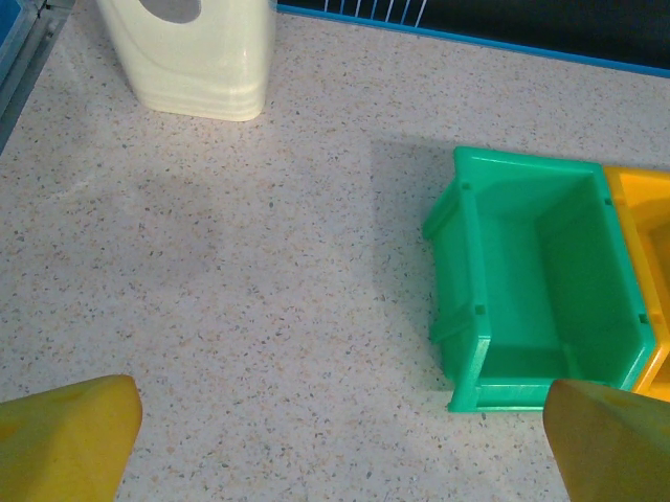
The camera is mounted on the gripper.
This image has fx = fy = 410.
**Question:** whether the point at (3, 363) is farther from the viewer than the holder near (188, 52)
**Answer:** No.

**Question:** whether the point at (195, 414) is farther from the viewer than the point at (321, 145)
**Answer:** No.

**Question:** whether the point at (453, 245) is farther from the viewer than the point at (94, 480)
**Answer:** Yes.

